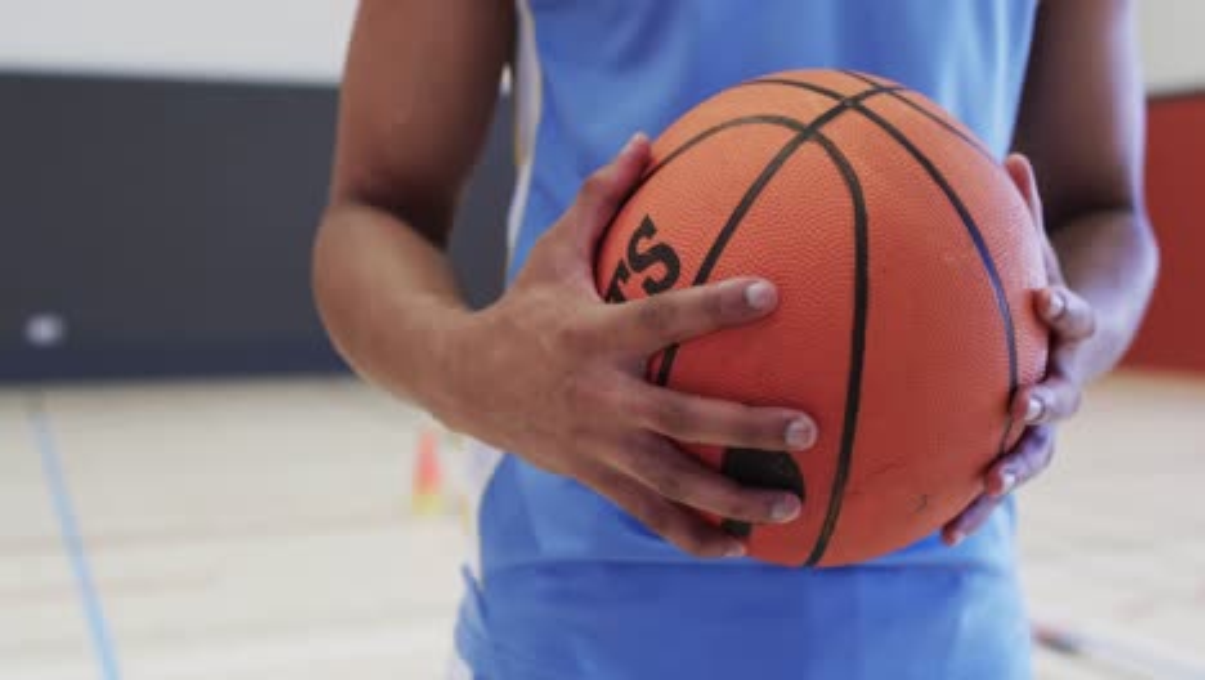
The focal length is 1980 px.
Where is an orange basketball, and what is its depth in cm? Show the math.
Position in the image: (845, 292)
Edges: (758, 81), (933, 529)
Span in the image = √((933 - 758)² + (529 - 81)²) = 481 px
Actual span ≈ 24.0 cm
Depth = focal length · actual span / span in the image = 1980 · 24.0 / 481 = 98.8 cm
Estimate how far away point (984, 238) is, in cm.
99.4
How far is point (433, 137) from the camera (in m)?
1.18
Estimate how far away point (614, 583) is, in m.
1.12
